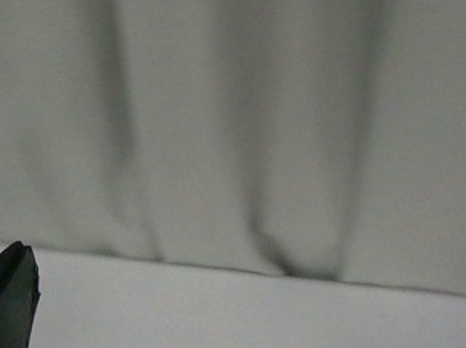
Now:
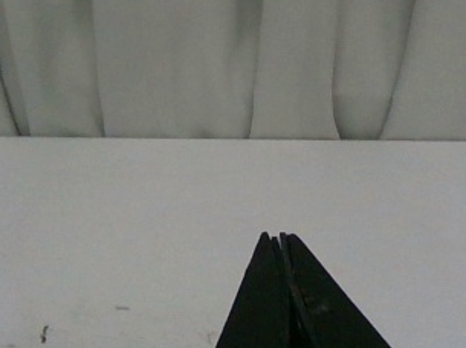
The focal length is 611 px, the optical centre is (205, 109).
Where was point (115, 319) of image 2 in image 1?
out of view
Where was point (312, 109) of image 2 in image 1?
[231, 242]
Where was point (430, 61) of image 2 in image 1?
[387, 210]
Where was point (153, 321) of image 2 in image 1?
out of view
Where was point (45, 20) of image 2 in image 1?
out of view
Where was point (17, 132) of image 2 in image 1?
out of view
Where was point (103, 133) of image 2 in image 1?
out of view
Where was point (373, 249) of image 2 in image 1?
out of view
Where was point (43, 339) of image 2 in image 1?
out of view
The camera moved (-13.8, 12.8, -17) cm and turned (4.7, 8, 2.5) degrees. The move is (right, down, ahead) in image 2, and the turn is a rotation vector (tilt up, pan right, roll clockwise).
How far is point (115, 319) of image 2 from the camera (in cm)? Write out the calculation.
Same point in image 1: out of view, so can't triangulate
Depth ≈ 42.4 cm
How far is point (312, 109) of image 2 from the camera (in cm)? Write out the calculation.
Same point in image 1: (231, 242)
Lens distortion: small
Without the rotation = (231, 242) rotated by (-4.7, -8, -2.5) degrees = (152, 297)
Shift in y = 297 − 109 = 188 px
Pixels from centre = 297 − 109 = 188 px
Depth = (focal length × move down − pixels from centre × move ahead) / shift = (611 × 12.8 − 188 × (-17)) / 188 = (7820.8 − (-3196)) / 188 = 11016.8 / 188 = 58.6 cm
